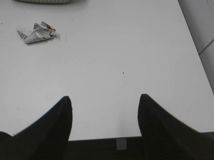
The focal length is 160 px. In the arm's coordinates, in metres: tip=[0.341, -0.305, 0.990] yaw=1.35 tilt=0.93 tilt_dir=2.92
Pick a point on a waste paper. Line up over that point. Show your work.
Waste paper: at (36, 33)
Going straight down, the gripper lands at: (105, 141)
Offset right in the picture ≈ -0.153 m
Offset up in the picture ≈ 0.229 m
Picture right, in the arm's axes = (cos(yaw), sin(yaw)) = (cos(1.35), sin(1.35)) = (0.219, 0.976)
Picture up, in the arm's axes = (-sin(yaw), cos(yaw)) = (-0.976, 0.219)
Move = offset right · picture right + offset up · picture up = -0.153 · (0.219, 0.976) + 0.229 · (-0.976, 0.219) = (-0.257, -0.099) m
Goal = tip + move = (0.341, -0.305) + (-0.257, -0.099) = (0.084, -0.404) m
Length of the move = √((-0.257)² + (-0.099)²) = 0.275 m
Lined up to begin with (within 0.02 m)? 0.275 ≥ 0.02, so no
